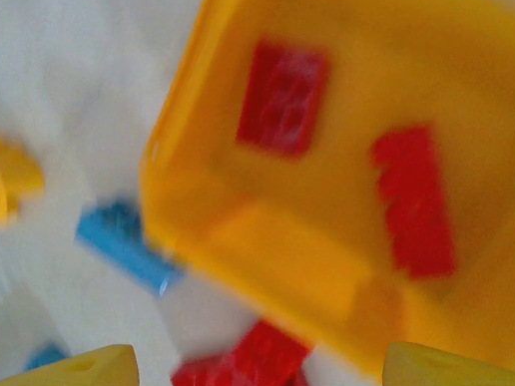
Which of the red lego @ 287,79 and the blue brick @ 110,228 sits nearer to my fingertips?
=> red lego
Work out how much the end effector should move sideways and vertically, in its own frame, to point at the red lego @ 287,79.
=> 0.014 m to the right, 0.050 m up
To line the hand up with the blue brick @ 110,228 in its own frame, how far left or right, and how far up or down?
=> 0.082 m to the left, 0.031 m down
